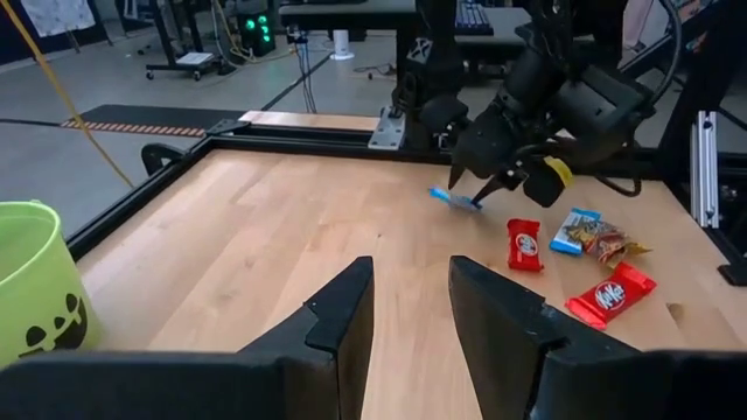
Question: In this image, is the green bucket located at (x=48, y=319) less than 700 mm from the tips of the fingers? True or false?
Answer: True.

